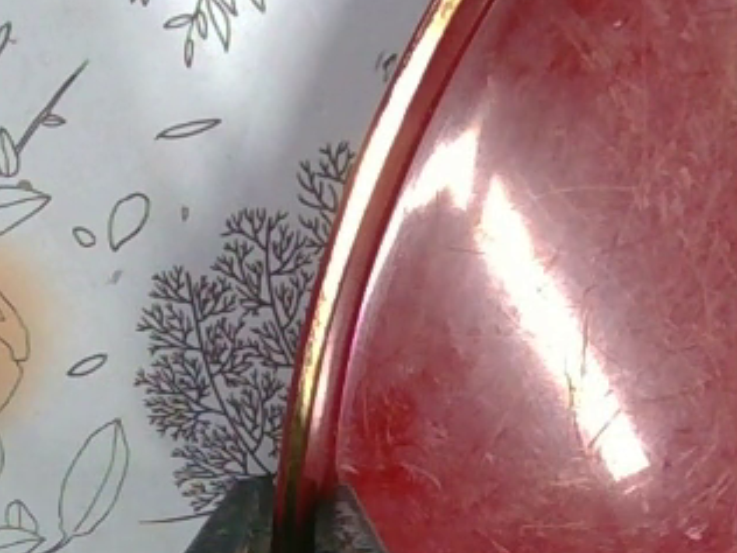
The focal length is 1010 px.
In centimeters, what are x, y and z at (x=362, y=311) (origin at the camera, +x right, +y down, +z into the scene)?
(-0.1, 0.5, 14.1)

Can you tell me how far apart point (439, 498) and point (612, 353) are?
34mm

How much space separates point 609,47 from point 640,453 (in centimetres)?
6.1

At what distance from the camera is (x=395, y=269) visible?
0.14 meters

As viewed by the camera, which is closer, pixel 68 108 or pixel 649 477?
pixel 68 108

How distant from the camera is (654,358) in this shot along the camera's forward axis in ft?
0.50

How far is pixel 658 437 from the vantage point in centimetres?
15.5

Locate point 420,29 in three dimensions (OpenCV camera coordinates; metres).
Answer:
(0.006, -0.027, 0.114)

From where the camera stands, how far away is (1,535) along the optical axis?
148 mm

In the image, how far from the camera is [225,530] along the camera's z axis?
114 mm

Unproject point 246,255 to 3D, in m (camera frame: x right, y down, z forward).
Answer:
(-0.018, -0.003, 0.144)

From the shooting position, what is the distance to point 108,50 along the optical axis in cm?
13.5

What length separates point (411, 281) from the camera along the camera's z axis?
143 millimetres

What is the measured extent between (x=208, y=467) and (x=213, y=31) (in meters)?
0.06

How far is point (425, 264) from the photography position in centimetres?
14.3

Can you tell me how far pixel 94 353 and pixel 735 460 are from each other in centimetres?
10.0

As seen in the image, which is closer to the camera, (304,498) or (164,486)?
(304,498)

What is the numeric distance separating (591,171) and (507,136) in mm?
13

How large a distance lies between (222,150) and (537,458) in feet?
0.21

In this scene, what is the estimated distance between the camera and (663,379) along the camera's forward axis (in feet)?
0.50
